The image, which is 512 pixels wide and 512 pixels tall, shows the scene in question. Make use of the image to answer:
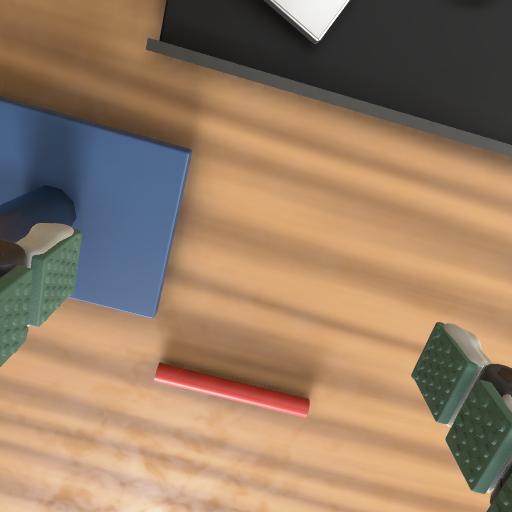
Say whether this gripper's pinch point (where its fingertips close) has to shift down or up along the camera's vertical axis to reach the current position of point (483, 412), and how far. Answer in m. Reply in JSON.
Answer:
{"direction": "down", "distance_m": 0.023}

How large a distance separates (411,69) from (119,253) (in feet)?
0.756

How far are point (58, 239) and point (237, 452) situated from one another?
1.126ft

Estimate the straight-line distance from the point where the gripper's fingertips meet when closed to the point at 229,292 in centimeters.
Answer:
21.0

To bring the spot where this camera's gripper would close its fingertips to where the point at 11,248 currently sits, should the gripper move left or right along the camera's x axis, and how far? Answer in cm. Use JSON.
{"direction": "left", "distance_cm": 6.2}

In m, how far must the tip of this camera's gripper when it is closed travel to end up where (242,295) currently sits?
0.210

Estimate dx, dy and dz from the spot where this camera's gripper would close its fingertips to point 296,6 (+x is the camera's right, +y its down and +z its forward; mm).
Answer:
(23, -157, 108)

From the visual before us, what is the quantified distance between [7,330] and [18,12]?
0.269m

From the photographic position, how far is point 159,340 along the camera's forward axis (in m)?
0.375

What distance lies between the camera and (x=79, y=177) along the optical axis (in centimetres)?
30.6

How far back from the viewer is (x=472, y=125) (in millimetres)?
296

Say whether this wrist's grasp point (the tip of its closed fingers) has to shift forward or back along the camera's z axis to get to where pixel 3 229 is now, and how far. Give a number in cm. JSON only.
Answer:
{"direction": "forward", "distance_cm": 8.9}

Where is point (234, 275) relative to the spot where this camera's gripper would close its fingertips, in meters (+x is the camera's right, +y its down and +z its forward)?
(-0.017, -0.001, 0.203)

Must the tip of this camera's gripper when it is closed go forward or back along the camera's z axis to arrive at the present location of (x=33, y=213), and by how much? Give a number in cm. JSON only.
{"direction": "forward", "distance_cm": 11.8}

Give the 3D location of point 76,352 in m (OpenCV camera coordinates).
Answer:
(-0.151, 0.081, 0.382)

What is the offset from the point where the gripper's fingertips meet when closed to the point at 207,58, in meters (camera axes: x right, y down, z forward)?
(-0.030, -0.138, 0.131)

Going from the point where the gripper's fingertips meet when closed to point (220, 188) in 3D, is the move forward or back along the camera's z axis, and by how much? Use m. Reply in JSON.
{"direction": "forward", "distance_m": 0.179}

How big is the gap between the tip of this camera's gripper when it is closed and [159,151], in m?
0.184

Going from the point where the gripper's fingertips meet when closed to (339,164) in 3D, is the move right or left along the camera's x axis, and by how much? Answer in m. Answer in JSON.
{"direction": "right", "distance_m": 0.059}

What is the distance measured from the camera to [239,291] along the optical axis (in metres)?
0.357
